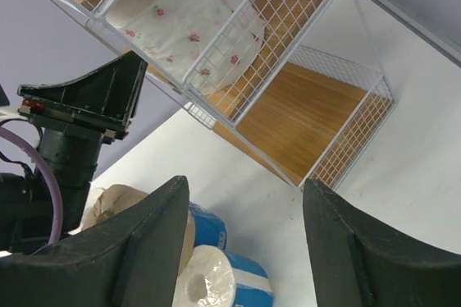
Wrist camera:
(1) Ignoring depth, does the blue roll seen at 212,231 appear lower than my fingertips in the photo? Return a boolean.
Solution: true
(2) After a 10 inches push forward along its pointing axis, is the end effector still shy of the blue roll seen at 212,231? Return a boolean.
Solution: false
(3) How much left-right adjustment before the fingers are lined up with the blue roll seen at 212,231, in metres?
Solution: left 0.058
